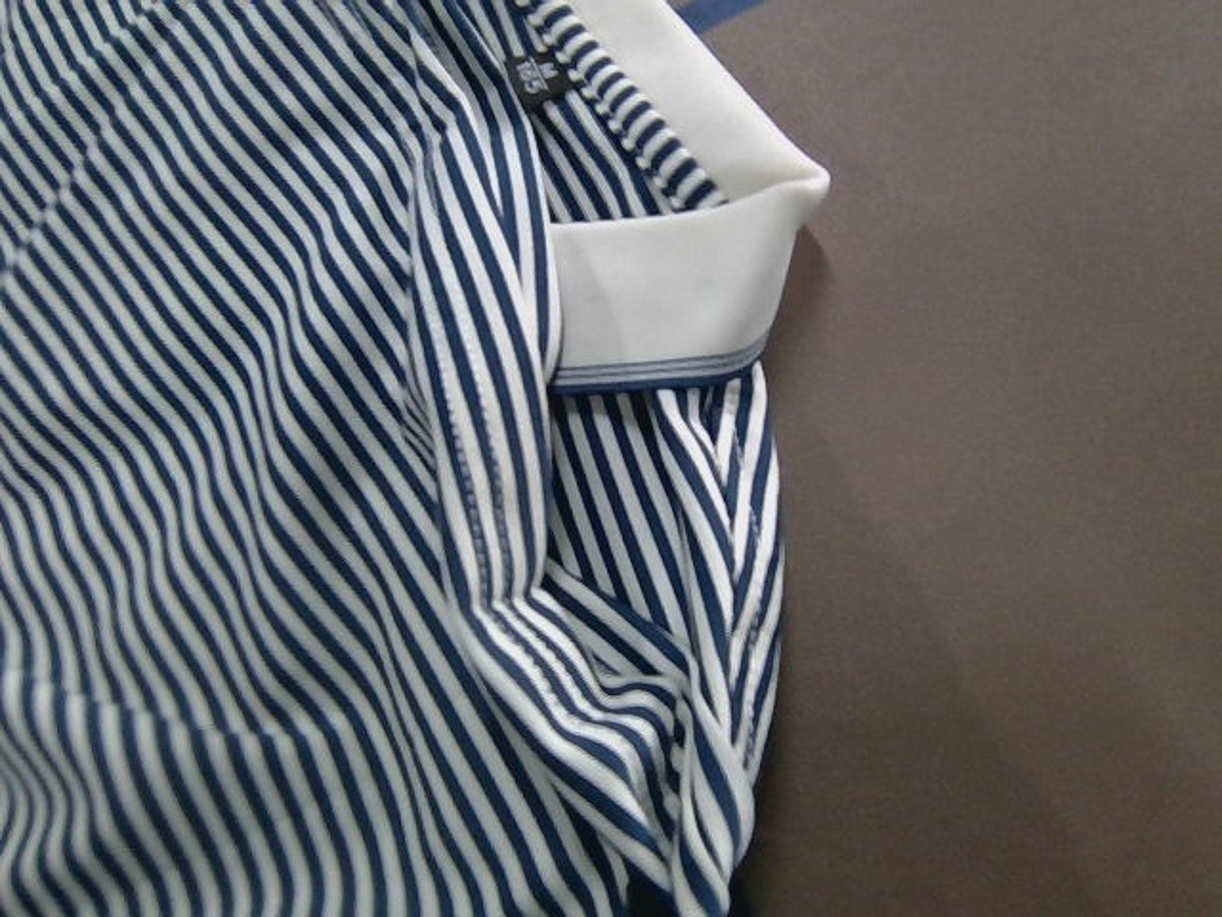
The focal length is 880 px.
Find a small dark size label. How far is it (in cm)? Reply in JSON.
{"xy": [537, 77], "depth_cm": 22.4}
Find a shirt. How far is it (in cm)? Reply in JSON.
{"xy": [392, 291], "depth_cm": 21.1}
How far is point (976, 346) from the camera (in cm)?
19.5
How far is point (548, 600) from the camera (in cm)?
18.6
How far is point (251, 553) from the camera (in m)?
0.202
